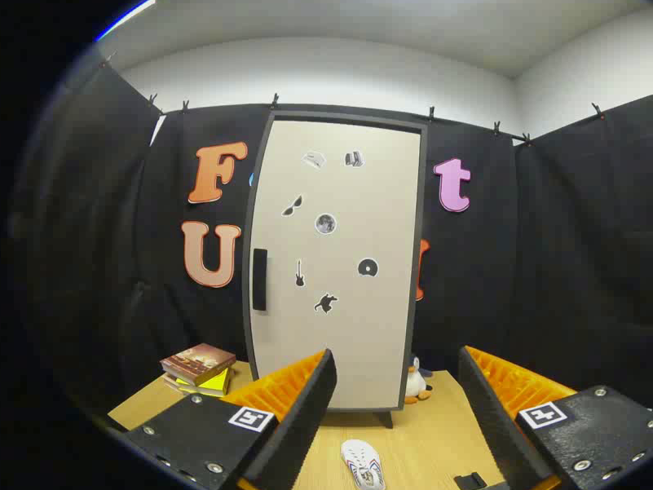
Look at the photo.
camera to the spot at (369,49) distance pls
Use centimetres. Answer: About 133.4 centimetres.
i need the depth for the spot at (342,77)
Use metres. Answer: About 1.317 metres.
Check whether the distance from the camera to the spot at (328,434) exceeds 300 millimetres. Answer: Yes.
